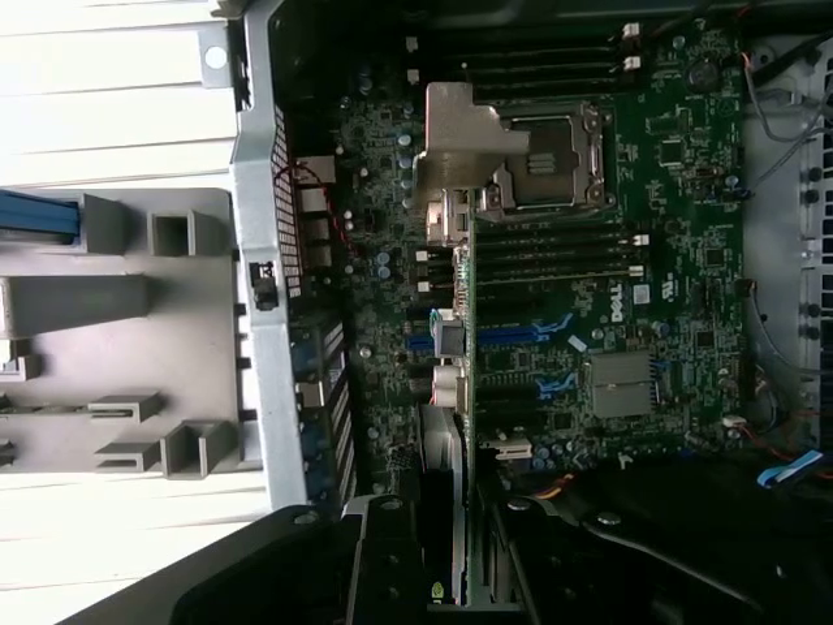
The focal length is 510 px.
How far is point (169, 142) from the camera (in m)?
0.36
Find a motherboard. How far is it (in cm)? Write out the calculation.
Position in the image: (600, 272)
Edge pixels: (338, 283), (741, 233)
Apparent size = sqrt((741 - 338)^2 + (283 - 233)^2) = 406 px
Real size: about 28.6 cm
Distance = focal length * real size / apparent size = 510 * 28.6 / 406 = 35.9 cm
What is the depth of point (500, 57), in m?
0.34
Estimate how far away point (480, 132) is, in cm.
11.4
